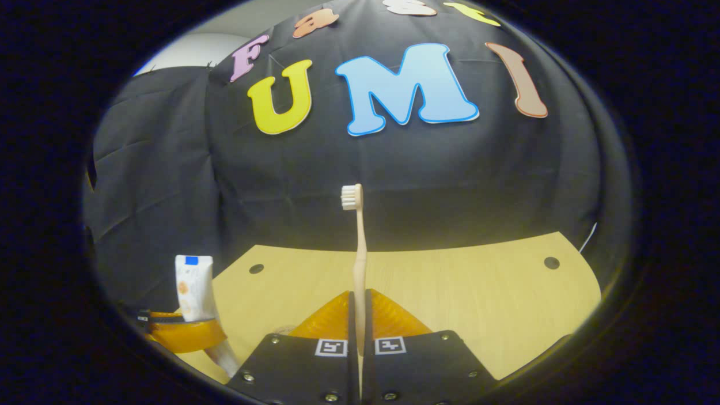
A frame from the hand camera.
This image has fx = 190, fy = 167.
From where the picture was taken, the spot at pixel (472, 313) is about 0.232 meters away.
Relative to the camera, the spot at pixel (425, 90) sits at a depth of 0.365 meters.
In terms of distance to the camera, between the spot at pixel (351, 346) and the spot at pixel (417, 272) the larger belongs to the spot at pixel (417, 272).
